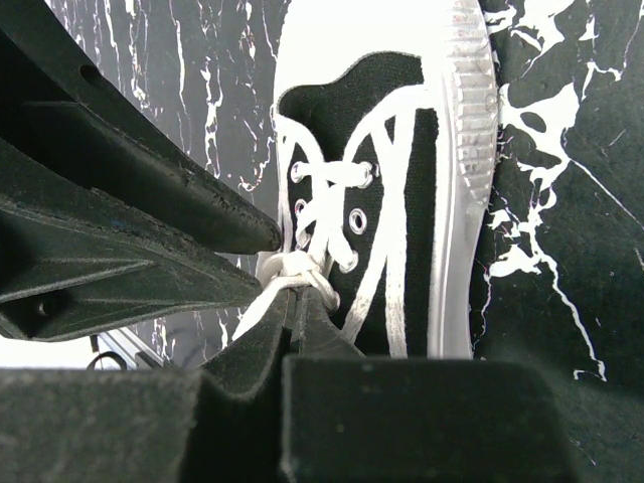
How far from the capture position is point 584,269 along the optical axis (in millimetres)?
143

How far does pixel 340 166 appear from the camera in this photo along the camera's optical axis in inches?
5.87

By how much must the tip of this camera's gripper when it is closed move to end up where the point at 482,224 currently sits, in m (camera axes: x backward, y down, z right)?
(-0.018, -0.025, 0.070)

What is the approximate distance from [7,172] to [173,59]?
0.834 feet

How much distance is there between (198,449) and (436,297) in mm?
115

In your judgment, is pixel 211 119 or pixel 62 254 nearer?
pixel 62 254

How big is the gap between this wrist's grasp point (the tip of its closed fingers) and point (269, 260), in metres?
0.017

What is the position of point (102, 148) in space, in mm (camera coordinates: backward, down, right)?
(-139, -30, -71)

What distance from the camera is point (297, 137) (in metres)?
0.173

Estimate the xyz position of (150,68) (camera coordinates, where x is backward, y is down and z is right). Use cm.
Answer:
(-36.1, -14.3, -14.3)

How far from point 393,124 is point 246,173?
16.5cm

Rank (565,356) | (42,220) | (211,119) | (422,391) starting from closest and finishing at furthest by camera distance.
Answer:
(422,391) < (42,220) < (565,356) < (211,119)

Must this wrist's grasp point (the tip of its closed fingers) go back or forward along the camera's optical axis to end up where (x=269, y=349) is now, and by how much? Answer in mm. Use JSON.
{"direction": "back", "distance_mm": 60}

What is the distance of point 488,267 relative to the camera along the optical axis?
0.552ft

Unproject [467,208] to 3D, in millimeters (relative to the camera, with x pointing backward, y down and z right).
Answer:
(-148, -11, 49)

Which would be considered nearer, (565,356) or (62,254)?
(62,254)

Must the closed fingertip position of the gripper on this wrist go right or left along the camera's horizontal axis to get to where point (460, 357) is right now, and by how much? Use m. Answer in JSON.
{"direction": "right", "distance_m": 0.062}

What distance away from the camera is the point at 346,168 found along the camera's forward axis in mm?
146

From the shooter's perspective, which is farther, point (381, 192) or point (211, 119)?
point (211, 119)

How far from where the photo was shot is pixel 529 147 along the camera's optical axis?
14.9cm

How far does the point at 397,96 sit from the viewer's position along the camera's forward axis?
13.3 centimetres

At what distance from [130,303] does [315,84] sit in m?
0.102

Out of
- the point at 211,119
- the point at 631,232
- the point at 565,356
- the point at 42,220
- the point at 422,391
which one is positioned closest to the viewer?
the point at 422,391

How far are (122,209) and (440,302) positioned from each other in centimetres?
10.1

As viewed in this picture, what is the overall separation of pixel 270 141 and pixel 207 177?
0.117 m

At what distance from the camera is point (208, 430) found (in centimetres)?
3.9

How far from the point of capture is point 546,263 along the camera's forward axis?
151 mm
